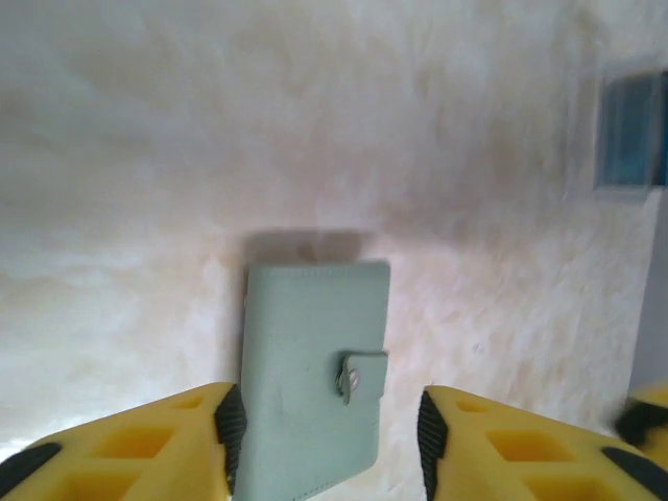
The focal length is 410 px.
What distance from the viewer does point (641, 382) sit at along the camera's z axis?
62.4 cm

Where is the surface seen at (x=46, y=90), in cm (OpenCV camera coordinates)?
(-8.3, -4.8, 11.9)

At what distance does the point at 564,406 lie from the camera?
0.43 meters

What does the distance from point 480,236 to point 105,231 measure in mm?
230

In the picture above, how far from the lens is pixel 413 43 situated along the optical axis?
21.5cm

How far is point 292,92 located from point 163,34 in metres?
0.05

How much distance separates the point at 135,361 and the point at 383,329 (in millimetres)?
111

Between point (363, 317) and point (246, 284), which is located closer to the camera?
point (246, 284)

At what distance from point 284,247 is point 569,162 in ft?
0.99

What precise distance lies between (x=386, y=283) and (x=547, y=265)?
225mm

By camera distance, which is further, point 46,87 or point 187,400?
point 46,87

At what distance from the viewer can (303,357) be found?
170mm

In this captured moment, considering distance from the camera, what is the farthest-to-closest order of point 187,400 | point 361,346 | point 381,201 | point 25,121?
1. point 381,201
2. point 361,346
3. point 25,121
4. point 187,400

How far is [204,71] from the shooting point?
0.15m

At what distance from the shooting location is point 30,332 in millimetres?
124

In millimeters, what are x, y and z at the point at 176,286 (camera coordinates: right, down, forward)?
(-55, 12, 151)

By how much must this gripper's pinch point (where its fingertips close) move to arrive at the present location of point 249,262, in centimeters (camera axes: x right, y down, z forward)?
(-3.3, -3.1, 7.6)

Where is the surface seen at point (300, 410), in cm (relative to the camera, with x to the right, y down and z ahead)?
(-1.1, 6.6, 17.2)

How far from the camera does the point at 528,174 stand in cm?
31.2

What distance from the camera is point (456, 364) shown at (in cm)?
28.1

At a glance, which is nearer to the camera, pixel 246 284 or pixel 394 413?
pixel 246 284

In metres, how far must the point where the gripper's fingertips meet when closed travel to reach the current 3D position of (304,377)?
0.08

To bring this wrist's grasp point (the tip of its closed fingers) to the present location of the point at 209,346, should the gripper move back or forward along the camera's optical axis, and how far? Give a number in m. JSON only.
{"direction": "forward", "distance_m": 0.069}

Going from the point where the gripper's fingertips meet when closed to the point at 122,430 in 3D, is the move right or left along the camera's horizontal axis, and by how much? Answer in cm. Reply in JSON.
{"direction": "left", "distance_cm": 3.6}

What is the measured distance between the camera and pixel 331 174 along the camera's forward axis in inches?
7.51

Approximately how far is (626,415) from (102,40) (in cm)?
21.4

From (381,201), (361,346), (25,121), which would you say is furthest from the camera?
(381,201)
